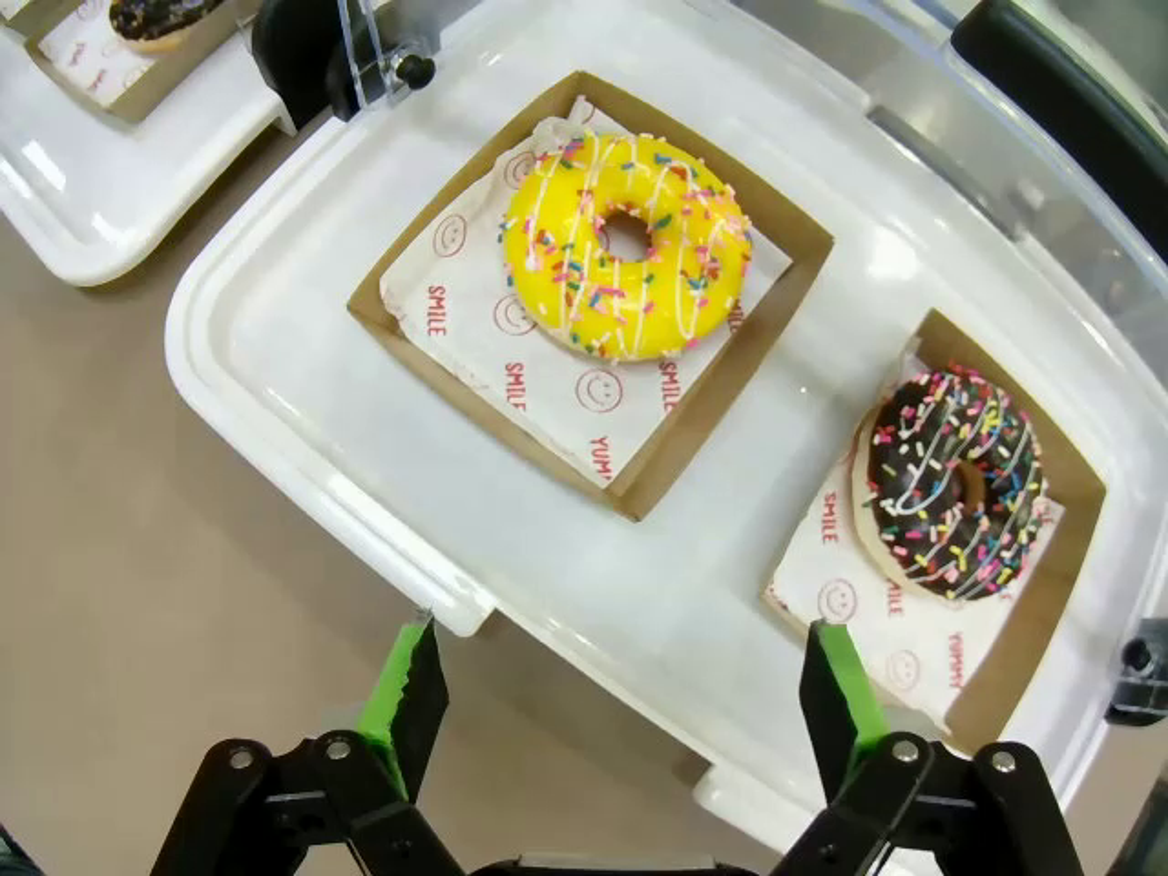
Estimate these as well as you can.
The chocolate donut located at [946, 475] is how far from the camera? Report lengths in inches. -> about 9 inches
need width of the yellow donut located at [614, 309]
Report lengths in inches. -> about 4 inches
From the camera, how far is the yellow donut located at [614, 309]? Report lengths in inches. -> about 9 inches
